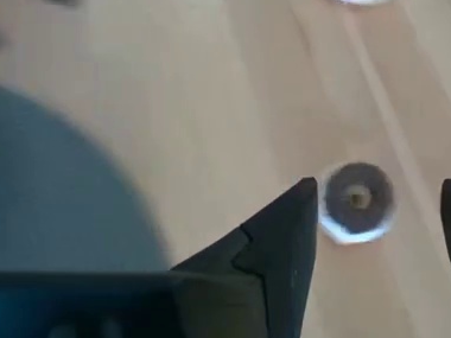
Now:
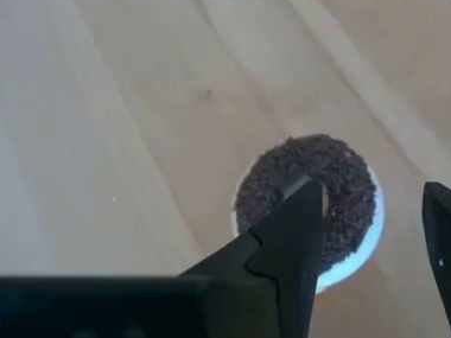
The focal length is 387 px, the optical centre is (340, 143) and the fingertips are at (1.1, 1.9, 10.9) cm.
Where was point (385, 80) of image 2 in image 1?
[404, 134]
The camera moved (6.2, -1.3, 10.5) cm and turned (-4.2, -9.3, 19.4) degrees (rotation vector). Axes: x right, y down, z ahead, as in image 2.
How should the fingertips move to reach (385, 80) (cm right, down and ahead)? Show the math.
In image 1: (404, 134)
Lens distortion: small
With the camera's turn undone = (404, 134) rotated by (4.2, 9.3, -19.4) degrees = (458, 72)
Parallax in x = 458 - 385 = 73 px
Pixels from centre = 458 - 340 = 118 px
Depth = (focal length * move right - pixels from centre * move ahead) / parallax = (387 * 6.2 - 118 * 10.5) / 73 = (2399.4 - 1239) / 73 = 1160.4 / 73 = 15.9 cm
Right of the camera = (x - centre x) * depth / focal length = (385 - 340) * 15.9 / 387 = 1.8 cm
Down from the camera = (y - centre y) * depth / focal length = (80 - 143) * 15.9 / 387 = -2.6 cm
Offset = (right, down, depth) - fingertips = (1.8, -2.6, 15.9) - (1.1, 1.9, 10.9) = (0.7, -4.5, 5.0) cm
Between the fingers? no
